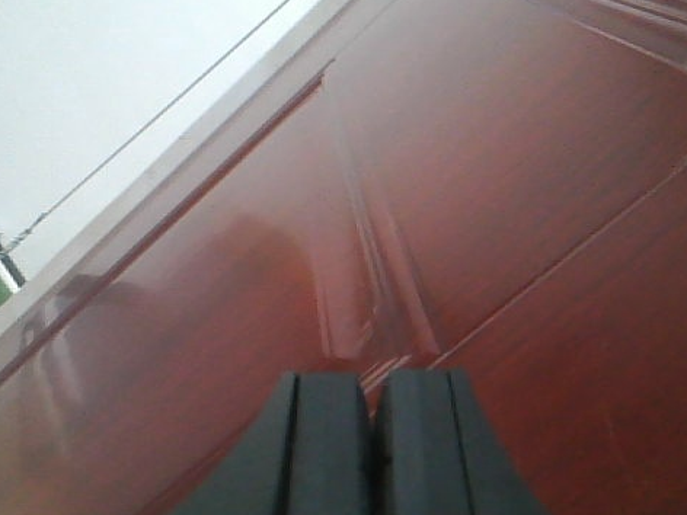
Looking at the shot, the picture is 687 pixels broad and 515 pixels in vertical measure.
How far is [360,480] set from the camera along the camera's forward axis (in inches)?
3.35

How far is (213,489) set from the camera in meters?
0.08

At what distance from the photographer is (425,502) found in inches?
3.11

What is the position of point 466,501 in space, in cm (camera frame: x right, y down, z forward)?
(1.3, 2.7, 8.0)

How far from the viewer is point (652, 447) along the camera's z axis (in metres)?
0.19

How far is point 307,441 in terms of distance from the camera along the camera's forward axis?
92 mm

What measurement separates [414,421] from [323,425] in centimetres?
1.2

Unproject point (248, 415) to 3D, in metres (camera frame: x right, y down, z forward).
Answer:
(-0.058, 0.096, 0.444)

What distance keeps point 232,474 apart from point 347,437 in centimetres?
1.5

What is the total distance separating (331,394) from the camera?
10.1 centimetres

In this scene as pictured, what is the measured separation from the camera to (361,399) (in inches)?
3.98

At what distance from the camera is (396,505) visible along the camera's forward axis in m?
0.08

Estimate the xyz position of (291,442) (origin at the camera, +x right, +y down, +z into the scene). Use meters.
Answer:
(-0.006, 0.023, 0.091)

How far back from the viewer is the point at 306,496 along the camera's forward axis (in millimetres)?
82
